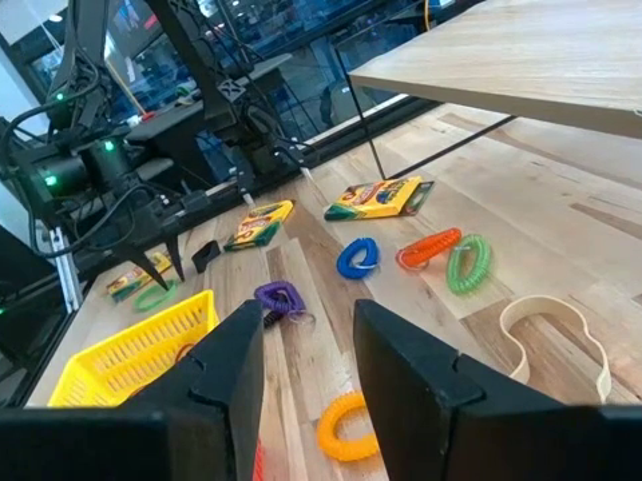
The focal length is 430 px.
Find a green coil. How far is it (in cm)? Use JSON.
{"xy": [463, 285], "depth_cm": 32.7}
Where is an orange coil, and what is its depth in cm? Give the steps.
Position in the image: (434, 245)
Edge pixels: (399, 263), (460, 233)
Apparent size = sqrt((460 - 399)^2 + (263 - 233)^2) = 68 px
Actual size: about 5.7 cm
Distance = focal length * actual size / apparent size = 430 * 5.7 / 68 = 36.0 cm
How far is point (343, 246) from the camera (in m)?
0.468
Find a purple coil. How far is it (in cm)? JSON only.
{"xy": [276, 294], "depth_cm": 42.3}
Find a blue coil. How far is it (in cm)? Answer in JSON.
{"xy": [353, 271], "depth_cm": 40.6}
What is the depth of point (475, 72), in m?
0.289
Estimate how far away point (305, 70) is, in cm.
349.0
